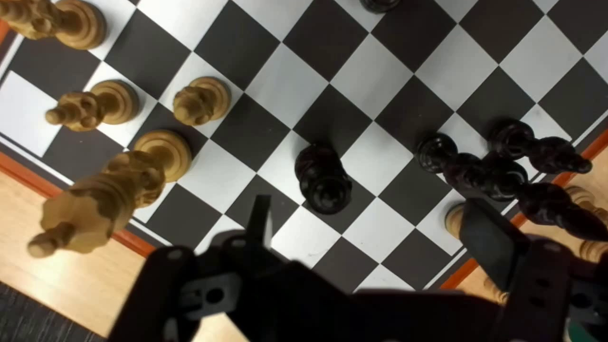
Query: What is the distance between the camera and the point at (480, 25)? Measure in centimetres.
Result: 22.1cm
Query: What is the depth value of the point at (474, 24)? Measure in centimetres.
Result: 22.1cm
Query: Distance, the point at (199, 304) to the point at (480, 25)? Measure in centimetres.
Result: 22.7cm
